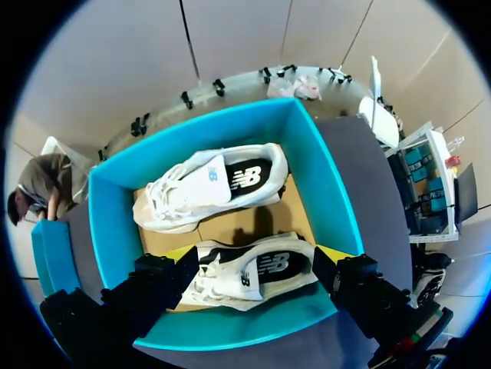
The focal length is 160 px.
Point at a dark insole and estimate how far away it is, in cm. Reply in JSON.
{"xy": [248, 174], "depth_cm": 23.1}
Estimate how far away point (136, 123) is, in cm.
109.8
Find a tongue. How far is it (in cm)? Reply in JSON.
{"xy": [205, 187], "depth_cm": 20.5}
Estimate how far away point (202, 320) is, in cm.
20.4
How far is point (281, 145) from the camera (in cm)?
32.3
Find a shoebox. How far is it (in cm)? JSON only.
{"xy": [278, 121], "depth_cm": 25.4}
